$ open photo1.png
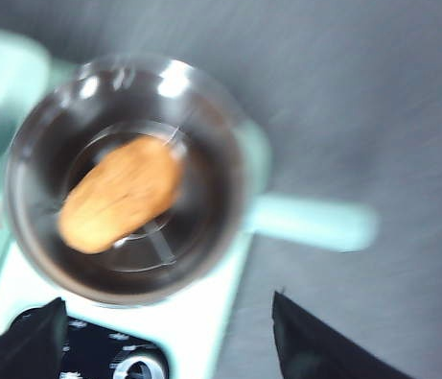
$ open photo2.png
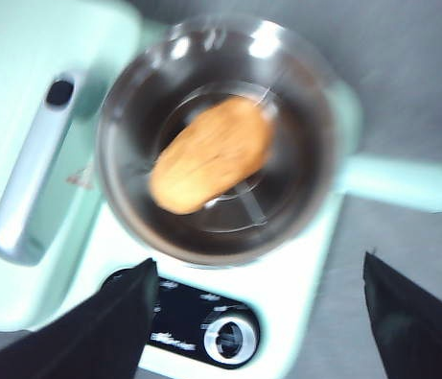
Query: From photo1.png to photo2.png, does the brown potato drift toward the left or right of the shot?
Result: Right.
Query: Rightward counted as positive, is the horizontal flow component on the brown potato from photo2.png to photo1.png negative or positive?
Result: Negative.
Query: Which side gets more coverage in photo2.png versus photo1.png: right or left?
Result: Left.
